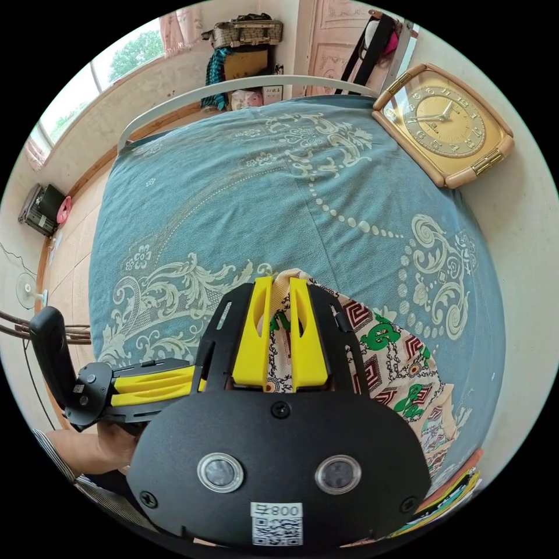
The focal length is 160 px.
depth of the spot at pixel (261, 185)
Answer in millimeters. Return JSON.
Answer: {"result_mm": 200}
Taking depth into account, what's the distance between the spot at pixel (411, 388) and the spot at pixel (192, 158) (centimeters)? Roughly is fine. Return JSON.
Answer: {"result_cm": 49}
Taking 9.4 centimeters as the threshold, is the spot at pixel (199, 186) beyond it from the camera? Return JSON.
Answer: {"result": true}
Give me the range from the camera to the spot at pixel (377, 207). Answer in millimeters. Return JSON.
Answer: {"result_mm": 200}
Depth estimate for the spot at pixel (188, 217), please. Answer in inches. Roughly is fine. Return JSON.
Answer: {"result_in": 7}
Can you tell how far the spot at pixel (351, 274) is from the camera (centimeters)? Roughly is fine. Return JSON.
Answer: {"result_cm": 18}
